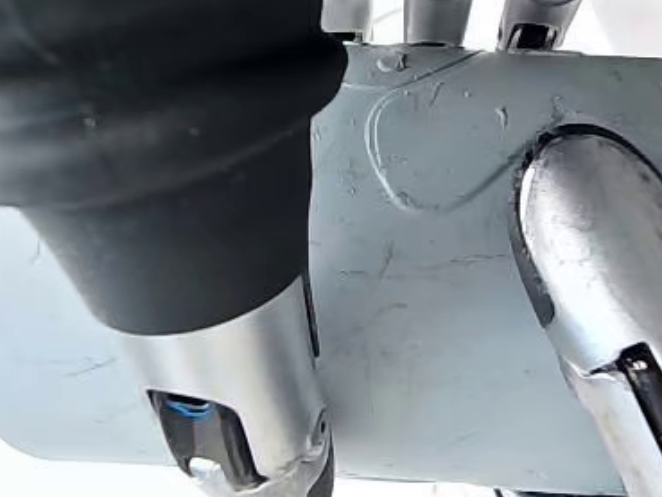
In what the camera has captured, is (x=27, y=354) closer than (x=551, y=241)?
No

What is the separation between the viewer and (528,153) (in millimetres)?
82

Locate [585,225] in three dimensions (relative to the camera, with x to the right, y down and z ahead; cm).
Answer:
(3.3, -0.3, 6.9)

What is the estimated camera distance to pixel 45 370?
0.329ft

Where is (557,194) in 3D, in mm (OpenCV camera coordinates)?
(31, -7, 73)

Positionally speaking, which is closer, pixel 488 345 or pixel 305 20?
pixel 305 20

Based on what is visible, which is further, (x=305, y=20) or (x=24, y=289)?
(x=24, y=289)

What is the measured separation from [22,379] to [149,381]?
0.153ft

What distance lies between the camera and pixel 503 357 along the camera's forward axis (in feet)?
0.296

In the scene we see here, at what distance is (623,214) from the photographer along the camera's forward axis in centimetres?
6.8

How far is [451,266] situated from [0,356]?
81 mm

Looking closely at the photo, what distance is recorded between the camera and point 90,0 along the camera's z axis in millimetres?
45

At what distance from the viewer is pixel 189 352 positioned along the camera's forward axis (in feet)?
0.216

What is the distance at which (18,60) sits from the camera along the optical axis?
0.048 meters

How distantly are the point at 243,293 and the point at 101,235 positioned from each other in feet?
0.054

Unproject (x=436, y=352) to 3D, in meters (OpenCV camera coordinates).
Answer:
(0.018, 0.018, 0.092)

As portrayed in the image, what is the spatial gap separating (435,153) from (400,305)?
2.6 centimetres

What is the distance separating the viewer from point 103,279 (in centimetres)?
6.3

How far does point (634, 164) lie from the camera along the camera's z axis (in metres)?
0.076

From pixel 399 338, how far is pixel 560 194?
3.5 cm

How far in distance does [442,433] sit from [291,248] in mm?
53
